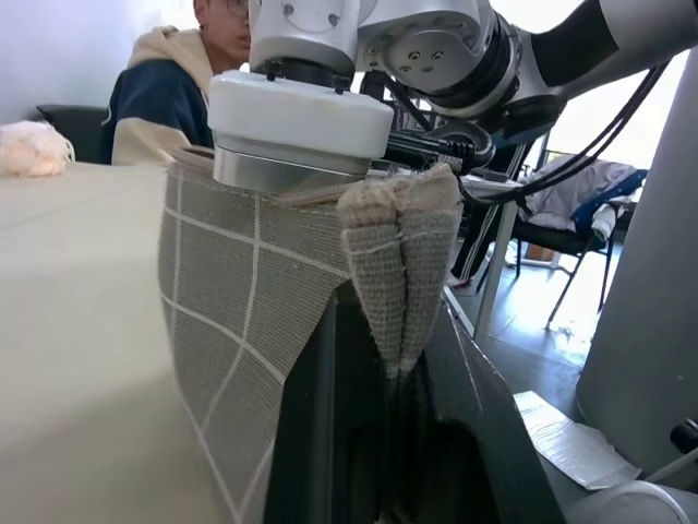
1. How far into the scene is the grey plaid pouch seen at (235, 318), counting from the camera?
14.4 centimetres, roughly.
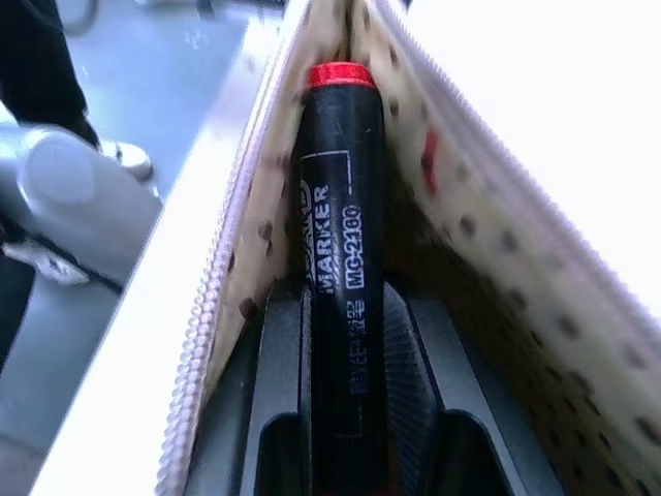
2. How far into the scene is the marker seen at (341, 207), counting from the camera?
8.2 centimetres, roughly.
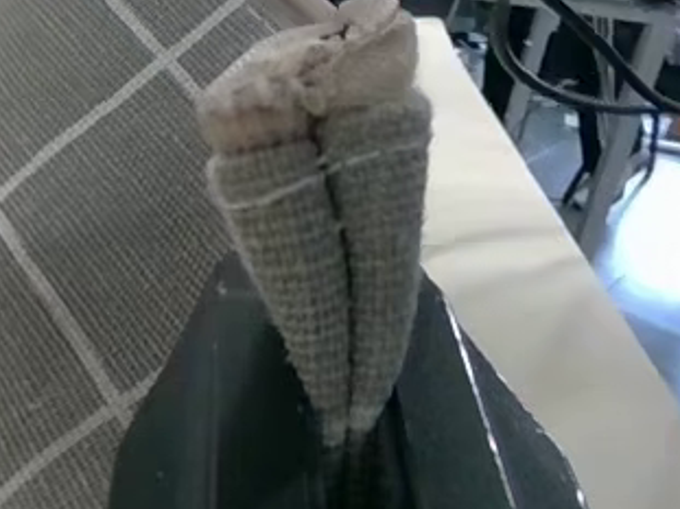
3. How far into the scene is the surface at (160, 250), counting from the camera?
12.0 centimetres, roughly.
